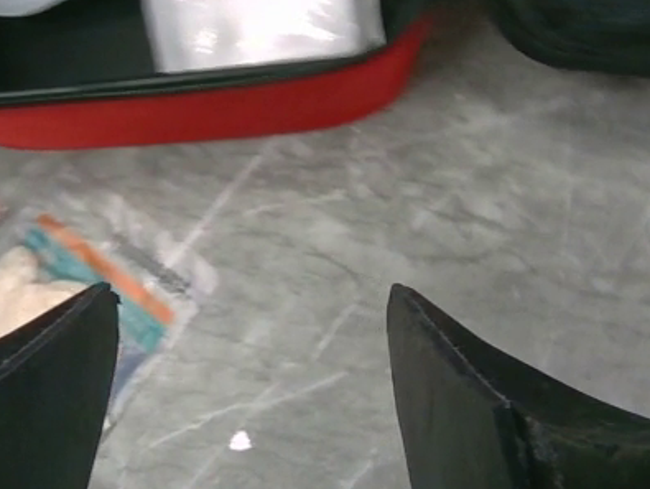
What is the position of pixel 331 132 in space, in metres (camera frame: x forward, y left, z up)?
(0.291, -0.003, 0.051)

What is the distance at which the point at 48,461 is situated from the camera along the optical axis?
10.0 cm

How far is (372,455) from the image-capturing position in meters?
0.288

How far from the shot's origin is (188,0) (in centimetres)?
26.5

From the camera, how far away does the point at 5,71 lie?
289 mm

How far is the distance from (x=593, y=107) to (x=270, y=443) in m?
0.204

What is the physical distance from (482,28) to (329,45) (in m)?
0.075

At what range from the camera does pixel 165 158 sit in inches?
11.55

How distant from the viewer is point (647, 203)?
0.287 m

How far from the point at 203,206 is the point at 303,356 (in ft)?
0.266

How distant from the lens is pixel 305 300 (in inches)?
11.44

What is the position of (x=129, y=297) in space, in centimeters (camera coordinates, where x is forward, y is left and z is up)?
(29.2, 9.0, -2.4)

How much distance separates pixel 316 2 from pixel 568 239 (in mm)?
147

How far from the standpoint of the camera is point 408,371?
0.124 m

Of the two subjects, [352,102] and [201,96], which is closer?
[201,96]

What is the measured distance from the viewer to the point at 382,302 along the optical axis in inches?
11.40

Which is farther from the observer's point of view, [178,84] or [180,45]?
[180,45]

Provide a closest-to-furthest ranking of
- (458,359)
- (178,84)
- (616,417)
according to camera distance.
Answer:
(616,417) < (458,359) < (178,84)

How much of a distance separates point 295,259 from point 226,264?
0.031 meters

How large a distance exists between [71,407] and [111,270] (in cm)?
19.0

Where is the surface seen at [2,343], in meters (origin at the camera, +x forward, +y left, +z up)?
(0.102, 0.052, -0.016)

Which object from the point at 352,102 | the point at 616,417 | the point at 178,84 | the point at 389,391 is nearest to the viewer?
the point at 616,417
